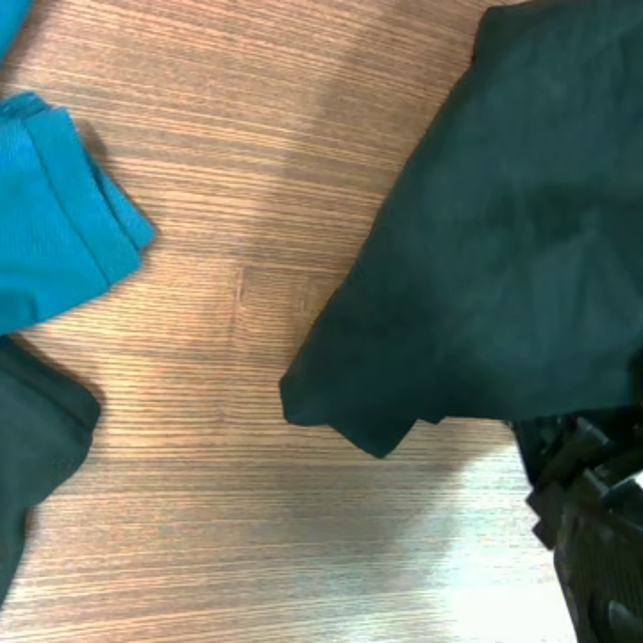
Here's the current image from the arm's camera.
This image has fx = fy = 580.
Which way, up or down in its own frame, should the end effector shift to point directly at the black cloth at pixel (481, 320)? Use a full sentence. To aim directly at the black cloth at pixel (481, 320), the end effector must shift, in its own frame, down.
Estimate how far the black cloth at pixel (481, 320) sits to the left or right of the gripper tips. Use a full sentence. The left/right gap between the gripper fingers and the black cloth at pixel (481, 320) measures 8.7 cm right.
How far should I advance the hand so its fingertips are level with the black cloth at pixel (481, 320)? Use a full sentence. The axial distance from the jaws to the black cloth at pixel (481, 320) is 15.7 cm.
